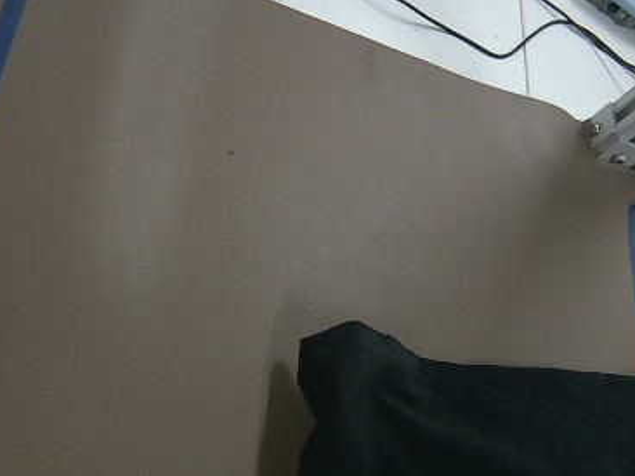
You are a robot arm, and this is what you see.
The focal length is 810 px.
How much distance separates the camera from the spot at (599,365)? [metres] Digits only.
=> 0.470
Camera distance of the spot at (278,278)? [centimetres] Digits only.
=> 40.4
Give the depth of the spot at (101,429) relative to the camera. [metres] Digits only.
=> 0.335
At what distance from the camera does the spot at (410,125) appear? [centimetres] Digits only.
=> 48.9
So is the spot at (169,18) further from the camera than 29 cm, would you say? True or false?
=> true
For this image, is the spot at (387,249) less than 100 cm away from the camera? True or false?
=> true
